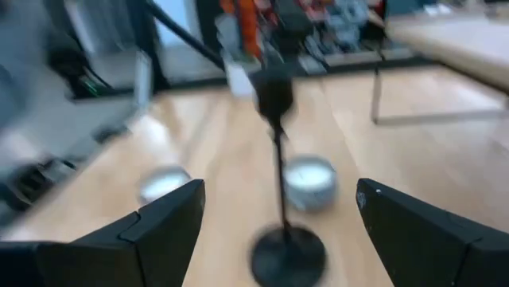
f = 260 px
- Is the gripper pointing at the black holder seen at 289,257 tightly enough, meaning within 5 centimetres? Answer in JSON.
- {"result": false}
- How far is it, along the gripper's heading, from the fingertips to the black holder seen at 289,257 (cm)? Answer in JSON.
- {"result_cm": 7.9}
